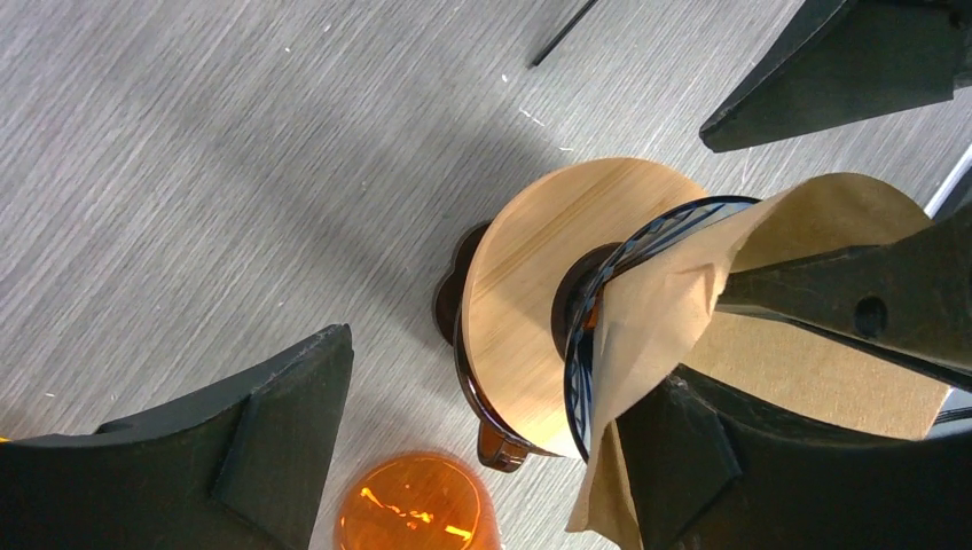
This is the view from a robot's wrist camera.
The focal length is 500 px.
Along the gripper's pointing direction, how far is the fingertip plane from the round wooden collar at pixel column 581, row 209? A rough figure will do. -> Roughly 2 inches.
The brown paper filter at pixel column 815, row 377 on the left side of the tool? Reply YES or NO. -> NO.
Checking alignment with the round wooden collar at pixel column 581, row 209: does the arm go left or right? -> Right.
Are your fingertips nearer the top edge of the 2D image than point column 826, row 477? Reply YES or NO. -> YES.
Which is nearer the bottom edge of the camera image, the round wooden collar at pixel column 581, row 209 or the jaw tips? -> The jaw tips.
